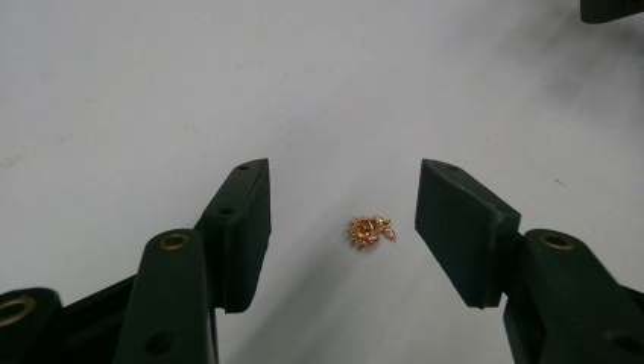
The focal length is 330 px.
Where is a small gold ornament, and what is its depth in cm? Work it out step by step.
Position in the image: (365, 226)
Edges: (350, 234), (391, 227)
Apparent span = sqrt((391 - 350)^2 + (234 - 227)^2) = 42 px
Real span ≈ 1.9 cm
Depth = focal length * real span / apparent span = 330 * 1.9 / 42 = 14.9 cm
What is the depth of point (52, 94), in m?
0.163
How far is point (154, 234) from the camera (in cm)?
13.5
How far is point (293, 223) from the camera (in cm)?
14.5
